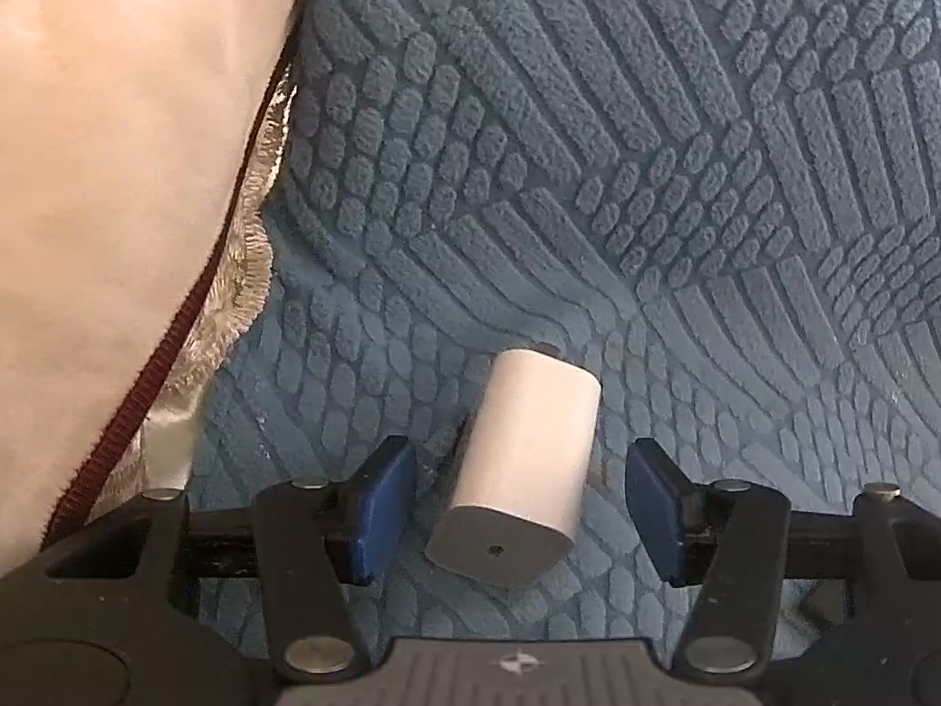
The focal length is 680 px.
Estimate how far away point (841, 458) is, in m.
0.223
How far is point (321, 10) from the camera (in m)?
0.143
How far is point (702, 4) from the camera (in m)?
0.153
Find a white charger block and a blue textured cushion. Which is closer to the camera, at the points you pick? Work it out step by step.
White charger block: at (511, 520), depth ≈ 13.4 cm
Blue textured cushion: at (812, 79), depth ≈ 16.9 cm
Comparison: 13.4 < 16.9
Closer to the camera: white charger block
